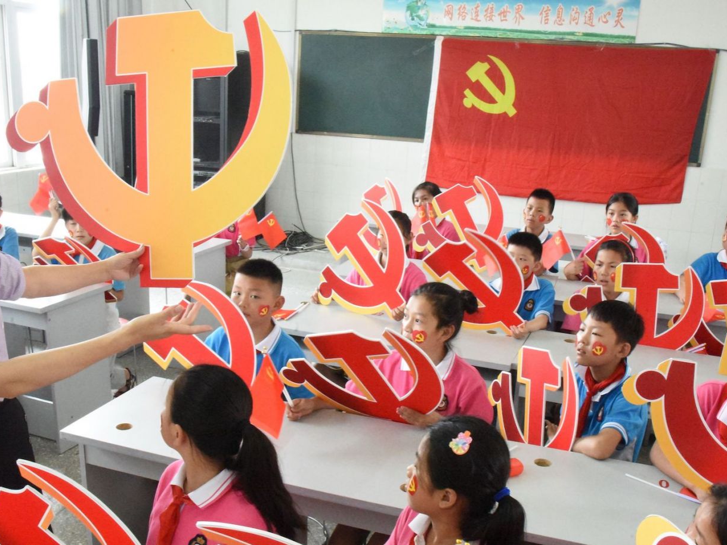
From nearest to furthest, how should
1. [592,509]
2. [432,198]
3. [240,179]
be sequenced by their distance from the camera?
[240,179] → [592,509] → [432,198]

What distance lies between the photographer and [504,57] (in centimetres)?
608

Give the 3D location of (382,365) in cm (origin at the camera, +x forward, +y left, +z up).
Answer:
(232, -6, -31)

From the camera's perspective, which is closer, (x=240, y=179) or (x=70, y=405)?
(x=240, y=179)

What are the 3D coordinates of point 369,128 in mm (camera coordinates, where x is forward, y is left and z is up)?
(6622, -56, 1356)

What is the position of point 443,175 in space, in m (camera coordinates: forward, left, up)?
(6.50, -0.74, 0.90)

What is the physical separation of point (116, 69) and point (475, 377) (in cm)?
138

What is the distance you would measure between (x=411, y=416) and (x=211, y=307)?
0.63 m

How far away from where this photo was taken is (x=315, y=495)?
1664 millimetres

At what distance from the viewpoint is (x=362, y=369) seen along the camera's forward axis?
195 cm

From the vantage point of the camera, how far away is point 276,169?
4.35 ft

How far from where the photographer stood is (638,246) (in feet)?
11.8

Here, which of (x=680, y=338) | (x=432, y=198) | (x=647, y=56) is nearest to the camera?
(x=680, y=338)

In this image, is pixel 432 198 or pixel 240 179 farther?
pixel 432 198

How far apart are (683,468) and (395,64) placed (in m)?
5.25

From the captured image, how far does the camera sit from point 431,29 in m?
6.21

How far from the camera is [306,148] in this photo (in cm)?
688

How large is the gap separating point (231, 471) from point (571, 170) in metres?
5.31

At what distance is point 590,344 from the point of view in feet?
7.21

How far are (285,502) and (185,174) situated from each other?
2.26 ft

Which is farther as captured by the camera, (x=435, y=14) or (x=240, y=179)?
(x=435, y=14)

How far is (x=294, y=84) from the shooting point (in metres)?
6.67

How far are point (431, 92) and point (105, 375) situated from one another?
164 inches
